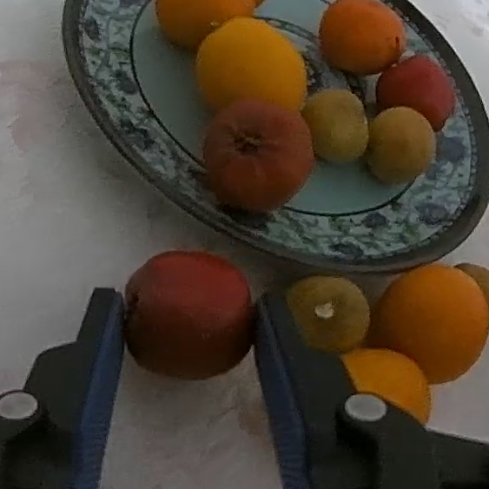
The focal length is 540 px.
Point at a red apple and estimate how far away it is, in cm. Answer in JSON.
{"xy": [415, 82], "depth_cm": 18.2}
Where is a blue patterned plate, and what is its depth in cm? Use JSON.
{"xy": [347, 224], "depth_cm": 16.5}
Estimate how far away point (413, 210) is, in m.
0.175
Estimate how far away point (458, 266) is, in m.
0.161
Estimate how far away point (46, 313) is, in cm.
13.1
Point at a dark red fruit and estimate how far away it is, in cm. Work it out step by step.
Position in the image: (188, 326)
Edges: (189, 251), (189, 379)
Apparent size = 379 - 251 = 128 px
Real size ≈ 2.9 cm
Distance from the camera = focal length * real size / apparent size = 540 * 2.9 / 128 = 12.2 cm
